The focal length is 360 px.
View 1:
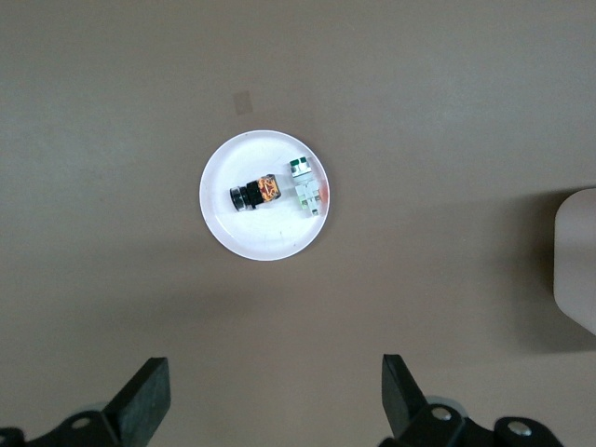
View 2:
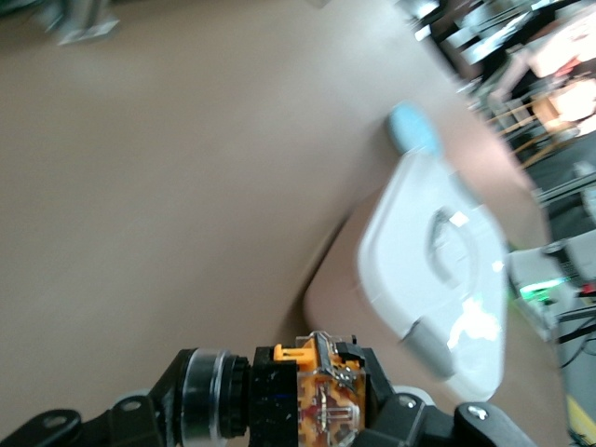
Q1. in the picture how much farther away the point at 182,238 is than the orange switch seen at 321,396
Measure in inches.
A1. 11.8

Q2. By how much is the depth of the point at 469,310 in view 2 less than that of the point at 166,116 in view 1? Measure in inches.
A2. 3.6

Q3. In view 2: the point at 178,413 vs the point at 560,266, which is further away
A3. point at 560,266

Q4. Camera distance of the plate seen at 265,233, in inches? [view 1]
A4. 21.1

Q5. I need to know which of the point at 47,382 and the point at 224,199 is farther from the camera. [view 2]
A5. point at 224,199

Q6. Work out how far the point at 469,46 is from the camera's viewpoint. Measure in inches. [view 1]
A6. 19.5

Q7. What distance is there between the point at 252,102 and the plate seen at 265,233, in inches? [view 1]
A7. 7.4

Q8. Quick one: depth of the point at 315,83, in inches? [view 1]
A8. 19.9

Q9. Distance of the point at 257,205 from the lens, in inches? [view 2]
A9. 20.3

